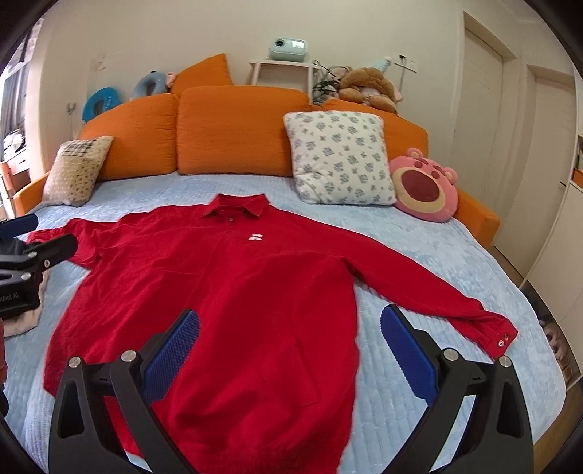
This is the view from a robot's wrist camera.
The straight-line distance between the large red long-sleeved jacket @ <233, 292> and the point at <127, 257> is 0.29 metres.
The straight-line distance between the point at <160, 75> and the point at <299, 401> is 1.51 metres.
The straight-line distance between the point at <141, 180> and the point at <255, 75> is 0.75 metres.
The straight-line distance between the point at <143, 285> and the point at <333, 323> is 0.34 metres.
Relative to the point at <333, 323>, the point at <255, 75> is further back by 0.53 metres.
